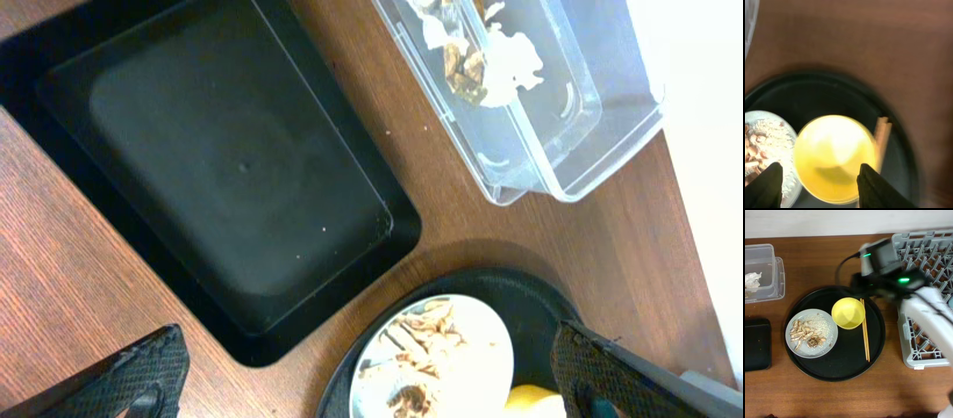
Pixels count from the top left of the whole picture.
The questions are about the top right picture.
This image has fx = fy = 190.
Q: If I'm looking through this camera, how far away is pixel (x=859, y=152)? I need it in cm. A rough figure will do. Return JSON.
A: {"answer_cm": 29}
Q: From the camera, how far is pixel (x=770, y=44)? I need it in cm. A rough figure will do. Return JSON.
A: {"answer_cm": 38}
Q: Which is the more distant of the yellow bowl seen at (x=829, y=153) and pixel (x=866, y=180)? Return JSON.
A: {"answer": "yellow bowl seen at (x=829, y=153)"}
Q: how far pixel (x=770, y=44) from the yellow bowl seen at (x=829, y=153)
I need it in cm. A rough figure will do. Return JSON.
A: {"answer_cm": 26}
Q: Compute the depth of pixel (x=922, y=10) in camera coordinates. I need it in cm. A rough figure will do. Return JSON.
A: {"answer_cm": 34}
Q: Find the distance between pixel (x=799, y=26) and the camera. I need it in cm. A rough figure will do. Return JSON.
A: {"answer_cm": 38}
